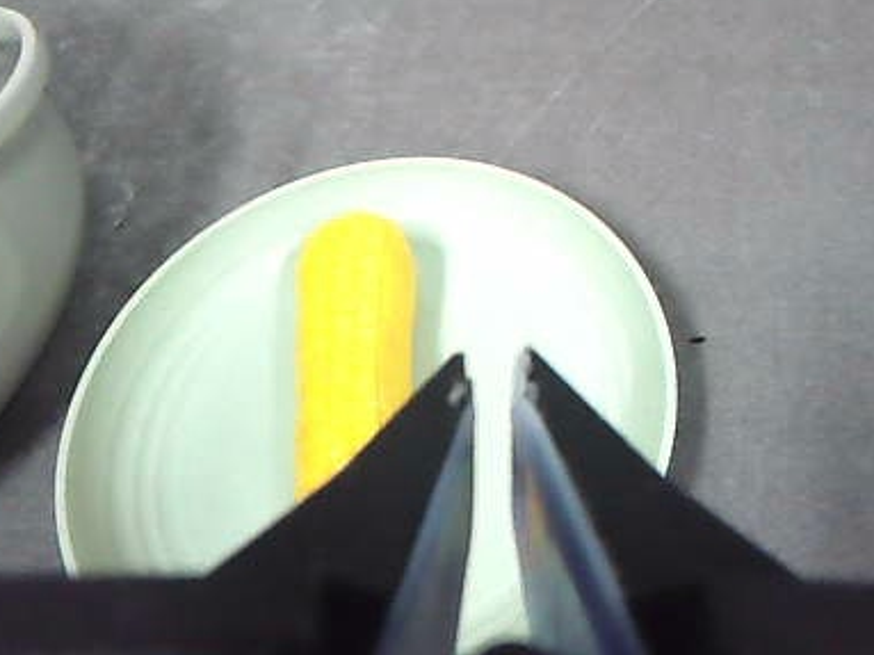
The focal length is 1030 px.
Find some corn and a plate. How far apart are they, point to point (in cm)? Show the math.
Corn: pixel (357, 268), depth ~ 34.7 cm
Plate: pixel (174, 462), depth ~ 35.0 cm
Offset in the image plane ~ 9.1 cm
Depth offset = 35.0 - 34.7 = 0.3 cm
Total distance = sqrt(offset in the image plane**2 + depth offset**2) = sqrt(9.1**2 + 0.3**2) = 9.1 cm
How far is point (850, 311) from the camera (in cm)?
35.2
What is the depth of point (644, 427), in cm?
31.7
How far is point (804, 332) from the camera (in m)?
0.350
